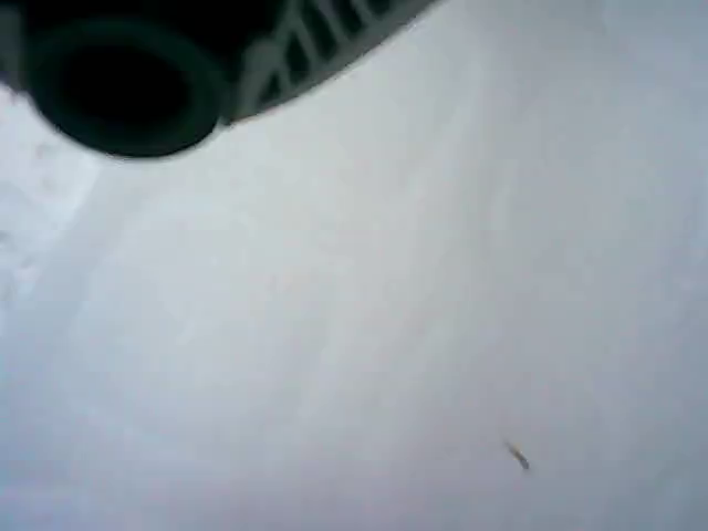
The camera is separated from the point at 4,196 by 23.9 cm.
